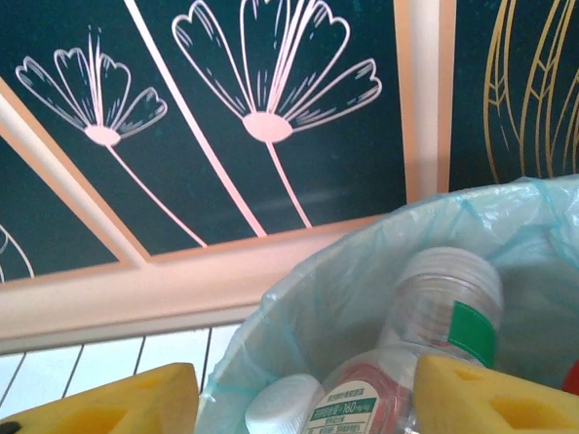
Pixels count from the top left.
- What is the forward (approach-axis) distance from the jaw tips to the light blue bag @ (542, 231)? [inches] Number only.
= 3.1
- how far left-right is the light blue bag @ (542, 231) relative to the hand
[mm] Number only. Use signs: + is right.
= 102
